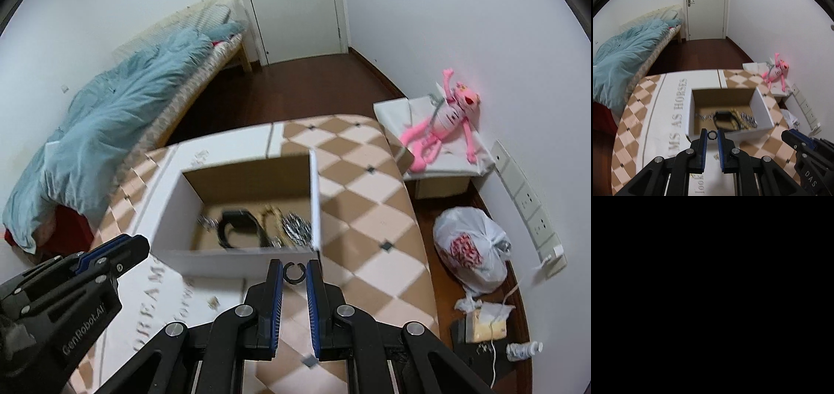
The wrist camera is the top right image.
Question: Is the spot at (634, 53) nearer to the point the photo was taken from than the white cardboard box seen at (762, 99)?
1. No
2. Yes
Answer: 1. No

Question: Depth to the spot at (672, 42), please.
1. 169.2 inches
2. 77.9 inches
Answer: 2. 77.9 inches

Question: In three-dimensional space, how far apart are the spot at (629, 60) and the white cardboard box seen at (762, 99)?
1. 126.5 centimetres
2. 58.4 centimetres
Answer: 2. 58.4 centimetres

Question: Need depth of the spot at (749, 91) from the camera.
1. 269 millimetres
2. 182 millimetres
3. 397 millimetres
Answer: 1. 269 millimetres

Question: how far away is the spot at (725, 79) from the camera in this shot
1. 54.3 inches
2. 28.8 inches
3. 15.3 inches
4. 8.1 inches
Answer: 3. 15.3 inches

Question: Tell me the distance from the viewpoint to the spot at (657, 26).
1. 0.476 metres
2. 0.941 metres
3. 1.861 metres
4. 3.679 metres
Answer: 2. 0.941 metres

